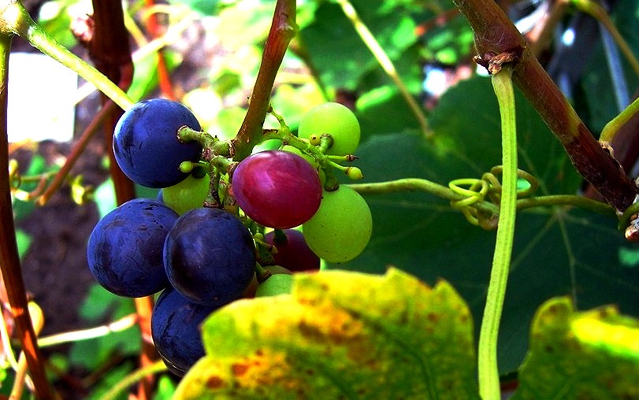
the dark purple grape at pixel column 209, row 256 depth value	15.8cm
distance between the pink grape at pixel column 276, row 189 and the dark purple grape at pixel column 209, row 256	1.6cm
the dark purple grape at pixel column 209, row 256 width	1.6cm
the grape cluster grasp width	5.1cm
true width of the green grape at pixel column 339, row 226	1.4cm
